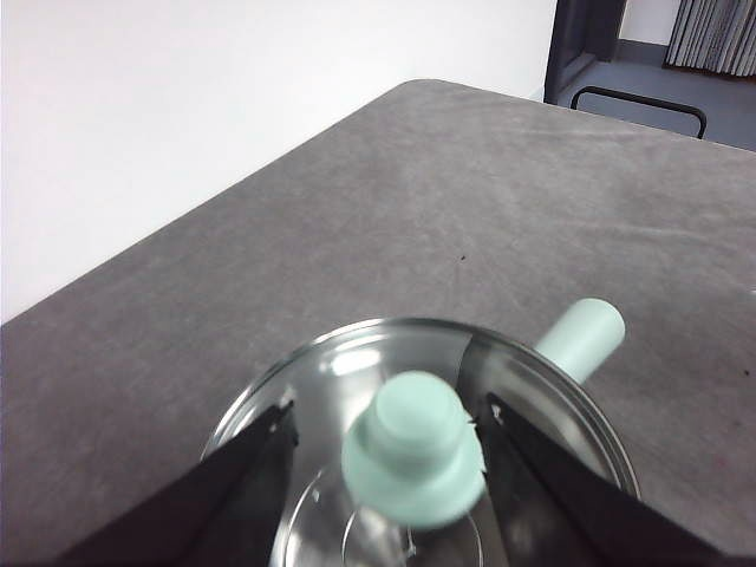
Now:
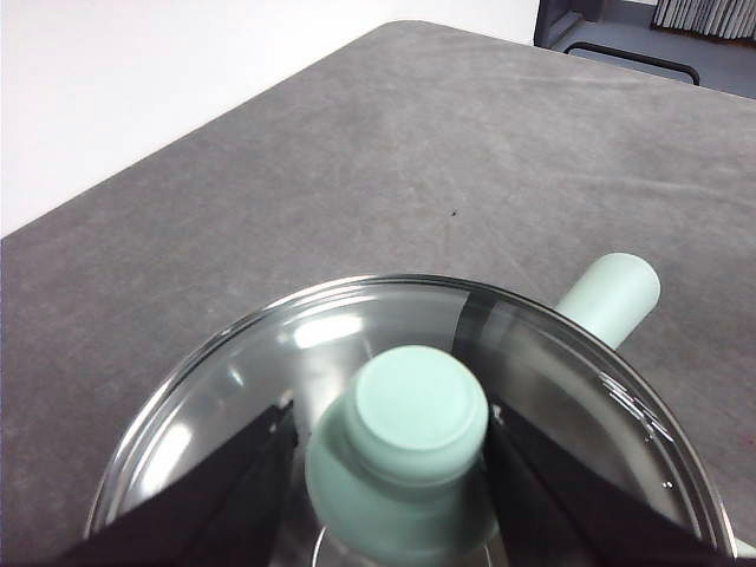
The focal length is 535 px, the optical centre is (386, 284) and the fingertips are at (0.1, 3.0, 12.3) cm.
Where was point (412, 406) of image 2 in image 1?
[413, 413]
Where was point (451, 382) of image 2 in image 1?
[440, 396]
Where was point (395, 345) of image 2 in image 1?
[407, 373]
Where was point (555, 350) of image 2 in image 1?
[534, 380]
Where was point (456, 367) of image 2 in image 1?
[444, 386]
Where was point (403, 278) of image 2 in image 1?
[415, 320]
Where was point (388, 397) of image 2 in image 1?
[397, 407]
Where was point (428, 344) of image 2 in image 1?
[427, 370]
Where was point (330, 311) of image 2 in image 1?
[357, 347]
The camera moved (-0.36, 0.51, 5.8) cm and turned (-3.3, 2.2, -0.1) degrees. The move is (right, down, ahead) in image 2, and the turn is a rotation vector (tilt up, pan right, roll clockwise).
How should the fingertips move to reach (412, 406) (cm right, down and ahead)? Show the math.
Match in image 1: (413, 413)
Lens distortion: small
With the camera's turn undone = (413, 413) rotated by (3.3, -2.2, 0.1) degrees = (392, 381)
Shift in y = 381 - 406 = -25 px
Pixels from centre = 381 - 284 = 97 px
Depth = (focal length * move down - pixels from centre * move ahead) / shift = (535 * 0.51 - 97 * 5.8) / (-25) = (272.85 - 562.6) / (-25) = -289.75 / (-25) = 11.6 cm
Right of the camera = (x - centre x) * depth / focal length = (412 - 386) * 11.6 / 535 = 0.6 cm
Down from the camera = (y - centre y) * depth / focal length = (406 - 284) * 11.6 / 535 = 2.6 cm
Offset = (right, down, depth) - fingertips = (0.6, 2.6, 11.6) - (0.1, 3.0, 12.3) = (0.5, -0.4, -0.7) cm
Would the fingertips close on that exact spot? yes
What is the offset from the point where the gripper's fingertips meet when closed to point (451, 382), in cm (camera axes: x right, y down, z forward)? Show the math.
Match in image 1: (440, 396)
Lens distortion: small
With the camera's turn undone = (440, 396) rotated by (3.3, -2.2, 0.1) degrees = (419, 364)
Shift in x = 419 - 451 = -32 px
Pixels from centre = 419 - 386 = 33 px
Depth = (focal length * move right - pixels from centre * move ahead) / shift = (535 * (-0.36) - 33 * 5.8) / (-32) = (-192.6 - 191.4) / (-32) = -384 / (-32) = 12.0 cm
Right of the camera = (x - centre x) * depth / focal length = (451 - 386) * 12.0 / 535 = 1.5 cm
Down from the camera = (y - centre y) * depth / focal length = (382 - 284) * 12.0 / 535 = 2.2 cm
Offset = (right, down, depth) - fingertips = (1.5, 2.2, 12.0) - (0.1, 3.0, 12.3) = (1.4, -0.8, -0.3) cm
Would the fingertips close on that exact spot? yes
